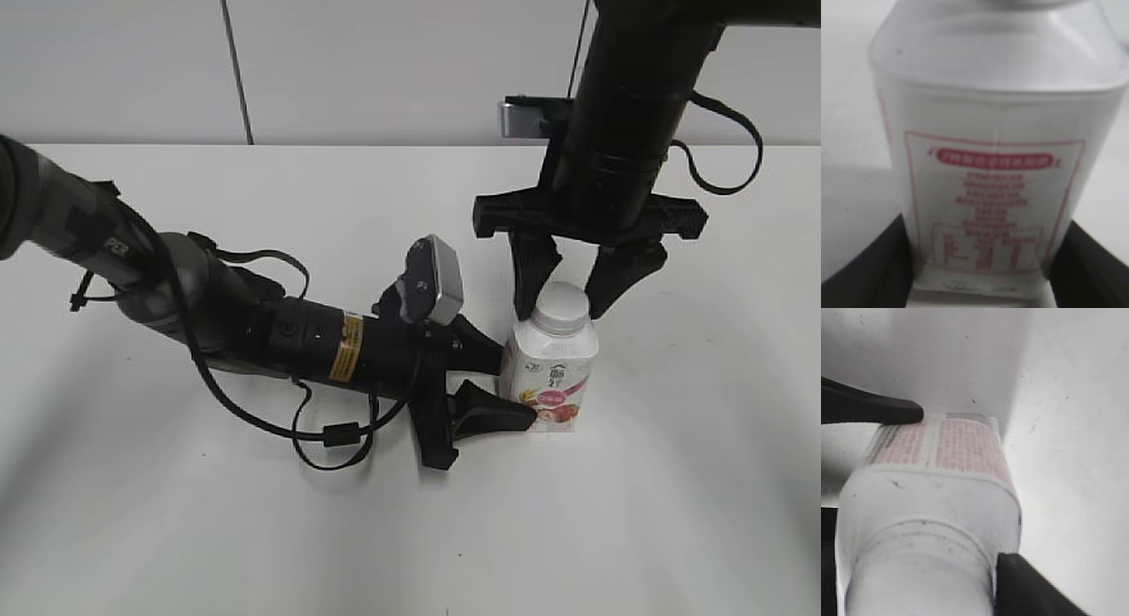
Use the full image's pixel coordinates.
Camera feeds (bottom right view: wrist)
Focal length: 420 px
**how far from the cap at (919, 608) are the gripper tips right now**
My estimate: 17 millimeters.

